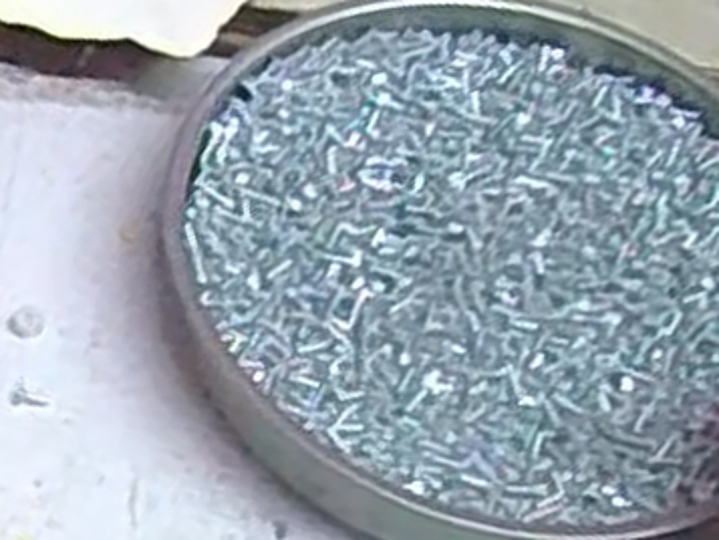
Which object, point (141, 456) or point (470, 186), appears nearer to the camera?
point (141, 456)

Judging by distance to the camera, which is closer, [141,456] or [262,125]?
[141,456]

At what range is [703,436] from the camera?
0.305 metres

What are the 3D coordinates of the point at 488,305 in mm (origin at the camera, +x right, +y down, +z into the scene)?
(26, 7, 327)

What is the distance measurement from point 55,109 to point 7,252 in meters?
0.045

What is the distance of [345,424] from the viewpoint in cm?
30.4

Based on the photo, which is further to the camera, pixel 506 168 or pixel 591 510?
pixel 506 168

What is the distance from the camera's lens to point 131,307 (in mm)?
321

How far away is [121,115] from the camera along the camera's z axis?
35.6 centimetres

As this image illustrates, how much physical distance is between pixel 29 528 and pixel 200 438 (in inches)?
1.52

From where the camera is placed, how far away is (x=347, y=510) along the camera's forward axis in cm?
29.8

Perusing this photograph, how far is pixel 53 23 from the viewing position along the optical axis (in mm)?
348

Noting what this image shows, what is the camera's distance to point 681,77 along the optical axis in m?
0.363

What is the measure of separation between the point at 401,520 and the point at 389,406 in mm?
24

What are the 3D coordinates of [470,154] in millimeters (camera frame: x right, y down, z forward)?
(24, -26, 353)

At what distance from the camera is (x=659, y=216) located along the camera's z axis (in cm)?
34.5

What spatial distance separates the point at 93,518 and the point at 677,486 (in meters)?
0.109

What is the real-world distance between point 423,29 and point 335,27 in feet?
0.075

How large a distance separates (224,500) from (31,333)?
5.3cm

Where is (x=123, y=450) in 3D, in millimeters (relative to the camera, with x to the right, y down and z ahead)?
(-46, 35, 301)

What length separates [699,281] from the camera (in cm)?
33.4
